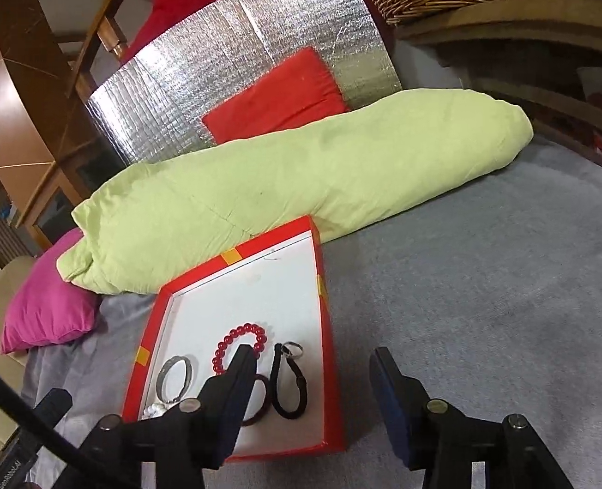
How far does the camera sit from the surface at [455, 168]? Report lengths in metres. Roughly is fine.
0.29
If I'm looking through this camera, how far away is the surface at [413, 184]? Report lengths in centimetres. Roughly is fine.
31
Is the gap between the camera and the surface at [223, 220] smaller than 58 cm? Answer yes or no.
Yes.
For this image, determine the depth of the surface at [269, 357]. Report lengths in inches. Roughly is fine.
10
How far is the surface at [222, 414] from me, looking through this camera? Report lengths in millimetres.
72
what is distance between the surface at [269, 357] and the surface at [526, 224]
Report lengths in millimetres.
294
